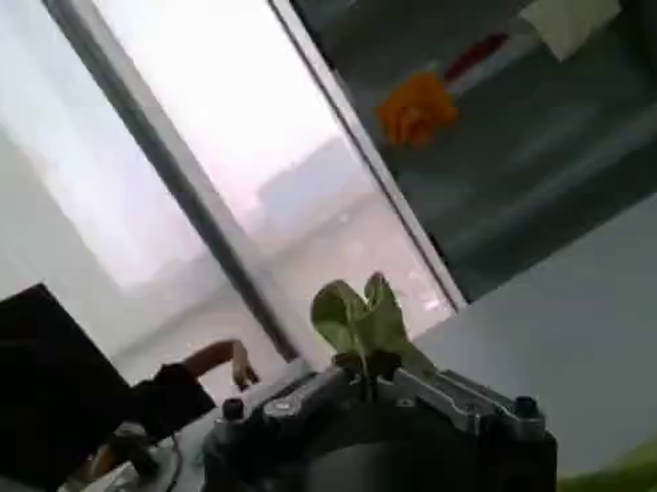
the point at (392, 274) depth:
5.9 feet
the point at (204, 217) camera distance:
6.0 feet
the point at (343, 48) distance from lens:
4.9 feet
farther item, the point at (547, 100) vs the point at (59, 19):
The point at (59, 19)
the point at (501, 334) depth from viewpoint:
1.7 feet
